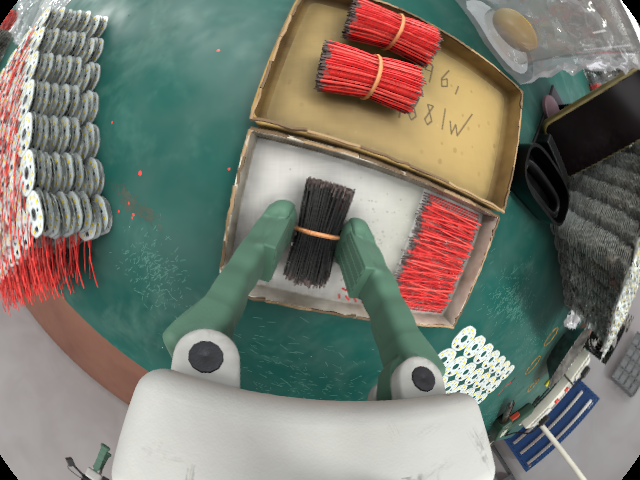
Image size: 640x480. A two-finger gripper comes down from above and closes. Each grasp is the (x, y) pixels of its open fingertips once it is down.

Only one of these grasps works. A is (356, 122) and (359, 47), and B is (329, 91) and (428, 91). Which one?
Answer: A

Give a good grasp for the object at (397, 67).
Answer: [[330, 37], [398, 139]]

